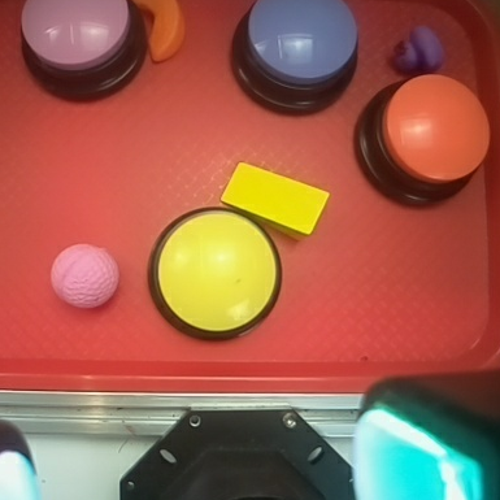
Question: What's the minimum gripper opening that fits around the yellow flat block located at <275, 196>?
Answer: 3.1 cm

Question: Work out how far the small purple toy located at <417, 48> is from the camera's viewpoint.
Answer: 28.7 cm

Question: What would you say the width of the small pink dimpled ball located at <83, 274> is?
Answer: 4.0 cm

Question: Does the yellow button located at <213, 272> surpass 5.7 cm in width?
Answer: yep

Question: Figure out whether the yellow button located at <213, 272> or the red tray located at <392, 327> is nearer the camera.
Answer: the yellow button

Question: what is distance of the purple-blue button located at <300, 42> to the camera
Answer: 26.8 cm

